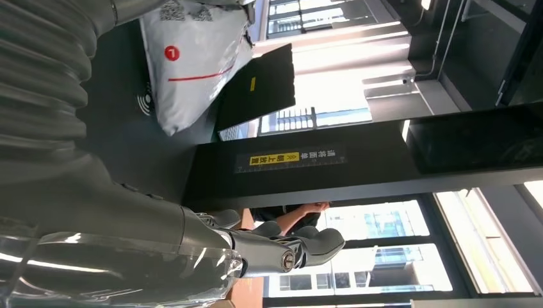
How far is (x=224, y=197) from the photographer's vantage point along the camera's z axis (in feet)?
1.572
